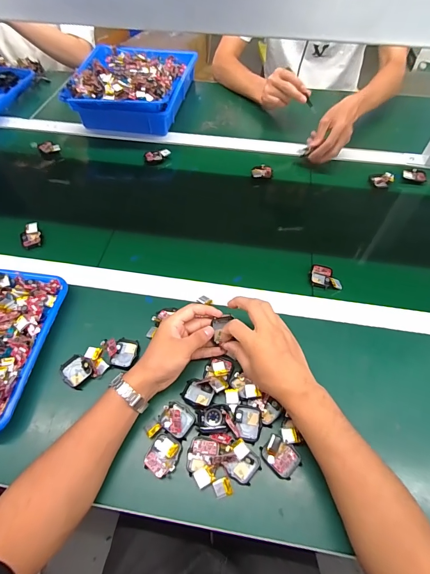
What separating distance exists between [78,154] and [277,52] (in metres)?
0.75

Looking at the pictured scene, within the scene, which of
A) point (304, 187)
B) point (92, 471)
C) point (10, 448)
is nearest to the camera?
point (92, 471)

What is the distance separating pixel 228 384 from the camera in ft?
1.50

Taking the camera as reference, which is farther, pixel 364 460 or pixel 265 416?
pixel 265 416

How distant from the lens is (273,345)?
0.40 meters

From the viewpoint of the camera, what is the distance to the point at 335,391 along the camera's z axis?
454 mm

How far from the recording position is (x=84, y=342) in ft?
1.65

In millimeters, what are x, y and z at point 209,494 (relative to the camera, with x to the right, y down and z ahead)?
(-6, 255, 397)

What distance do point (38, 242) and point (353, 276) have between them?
39.58 inches

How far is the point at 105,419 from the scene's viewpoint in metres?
0.39

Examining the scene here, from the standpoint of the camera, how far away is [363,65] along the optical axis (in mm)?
978

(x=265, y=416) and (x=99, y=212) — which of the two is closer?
(x=265, y=416)

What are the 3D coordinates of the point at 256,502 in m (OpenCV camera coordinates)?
(0.050, 0.260, 0.391)

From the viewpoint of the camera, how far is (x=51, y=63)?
1.02 meters

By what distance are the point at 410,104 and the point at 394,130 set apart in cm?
6.2

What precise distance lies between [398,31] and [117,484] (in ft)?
1.73

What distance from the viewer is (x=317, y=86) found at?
3.188 feet

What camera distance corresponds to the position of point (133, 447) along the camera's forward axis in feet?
1.37

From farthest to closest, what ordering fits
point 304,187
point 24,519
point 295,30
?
point 304,187
point 24,519
point 295,30

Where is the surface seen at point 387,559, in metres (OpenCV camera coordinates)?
(0.165, 0.261, 0.310)

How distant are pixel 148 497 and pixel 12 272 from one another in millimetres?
404

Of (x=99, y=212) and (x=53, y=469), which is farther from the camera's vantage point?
(x=99, y=212)

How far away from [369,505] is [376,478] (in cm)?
2.6
